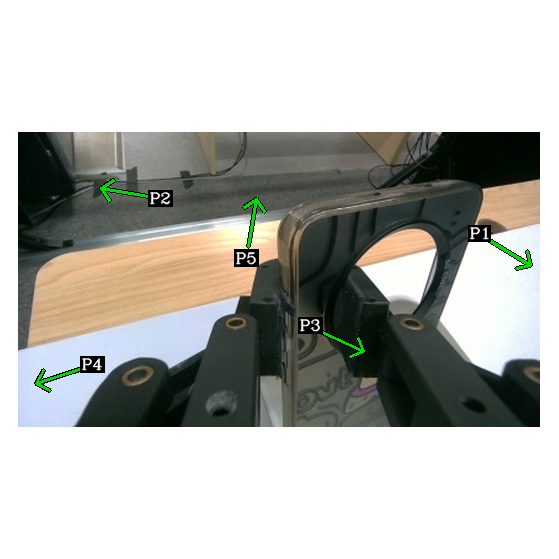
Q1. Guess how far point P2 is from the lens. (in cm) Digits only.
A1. 125.8

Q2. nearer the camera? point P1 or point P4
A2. point P4

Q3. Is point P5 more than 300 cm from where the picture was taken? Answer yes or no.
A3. No

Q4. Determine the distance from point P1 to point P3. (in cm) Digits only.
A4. 36.7

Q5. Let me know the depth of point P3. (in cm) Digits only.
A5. 7.9

